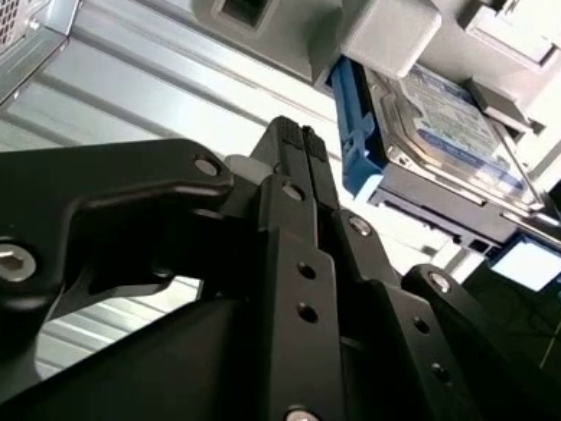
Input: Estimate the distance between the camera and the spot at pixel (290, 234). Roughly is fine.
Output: 10 cm
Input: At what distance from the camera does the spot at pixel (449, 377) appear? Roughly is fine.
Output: 9 cm
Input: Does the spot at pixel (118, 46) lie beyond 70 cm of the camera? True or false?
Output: false
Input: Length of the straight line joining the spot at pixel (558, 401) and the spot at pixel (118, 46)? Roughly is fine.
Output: 33 cm
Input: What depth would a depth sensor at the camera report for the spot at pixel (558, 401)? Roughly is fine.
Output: 10 cm
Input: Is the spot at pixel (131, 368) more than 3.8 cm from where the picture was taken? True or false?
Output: true
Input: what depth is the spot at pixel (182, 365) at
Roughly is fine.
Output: 8 cm
